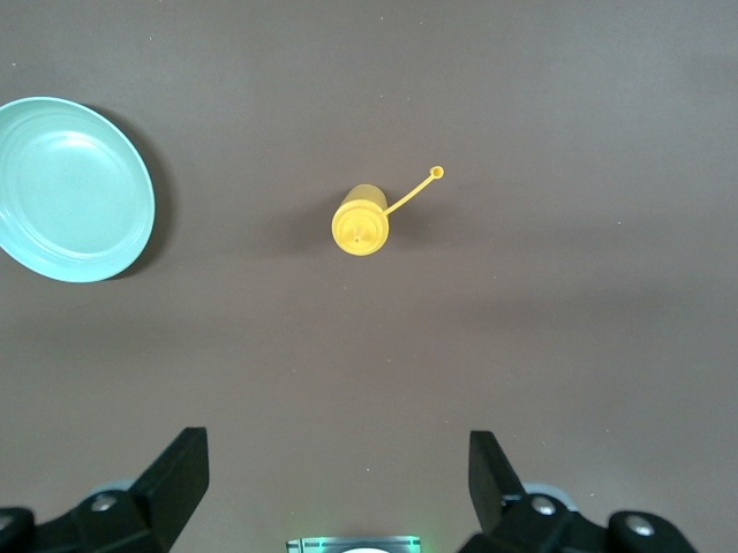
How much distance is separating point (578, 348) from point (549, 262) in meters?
0.123

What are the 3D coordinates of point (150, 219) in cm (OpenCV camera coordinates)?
(-24.3, -6.5, 48.7)

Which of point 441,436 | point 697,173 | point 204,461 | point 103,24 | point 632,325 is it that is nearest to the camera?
point 204,461

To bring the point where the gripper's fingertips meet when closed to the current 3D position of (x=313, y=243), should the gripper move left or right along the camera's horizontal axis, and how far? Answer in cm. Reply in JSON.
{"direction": "left", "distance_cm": 5.7}

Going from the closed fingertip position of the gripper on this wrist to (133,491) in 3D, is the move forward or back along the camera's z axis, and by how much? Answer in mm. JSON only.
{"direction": "back", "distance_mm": 49}

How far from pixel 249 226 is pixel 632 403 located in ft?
1.753

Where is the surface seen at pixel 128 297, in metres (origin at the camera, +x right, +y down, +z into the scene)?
(-0.296, 0.024, 0.539)

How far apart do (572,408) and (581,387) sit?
0.104 ft

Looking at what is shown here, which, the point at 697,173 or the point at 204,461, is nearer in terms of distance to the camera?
the point at 204,461

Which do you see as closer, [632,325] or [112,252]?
[112,252]

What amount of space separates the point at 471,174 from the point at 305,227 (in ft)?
0.641

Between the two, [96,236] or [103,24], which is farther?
[96,236]

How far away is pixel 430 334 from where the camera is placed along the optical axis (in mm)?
551

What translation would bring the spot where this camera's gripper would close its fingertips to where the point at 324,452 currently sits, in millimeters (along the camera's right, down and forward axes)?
(-53, 177, 441)

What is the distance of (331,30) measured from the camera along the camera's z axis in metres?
0.450

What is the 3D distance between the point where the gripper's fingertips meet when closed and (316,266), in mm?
373

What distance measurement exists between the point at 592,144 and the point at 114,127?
506 millimetres

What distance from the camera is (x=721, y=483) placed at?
61.5 cm

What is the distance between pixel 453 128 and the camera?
478 millimetres

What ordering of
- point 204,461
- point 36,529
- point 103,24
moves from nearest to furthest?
1. point 36,529
2. point 204,461
3. point 103,24

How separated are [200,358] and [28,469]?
313 mm

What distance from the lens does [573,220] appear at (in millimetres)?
505

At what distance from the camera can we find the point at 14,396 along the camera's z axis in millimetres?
582

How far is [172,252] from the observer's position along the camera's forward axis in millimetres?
522

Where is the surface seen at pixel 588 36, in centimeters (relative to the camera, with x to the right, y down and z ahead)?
(22.1, -24.7, 45.1)

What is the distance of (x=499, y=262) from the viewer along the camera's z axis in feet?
1.708

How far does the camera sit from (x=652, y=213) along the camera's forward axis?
0.503 meters
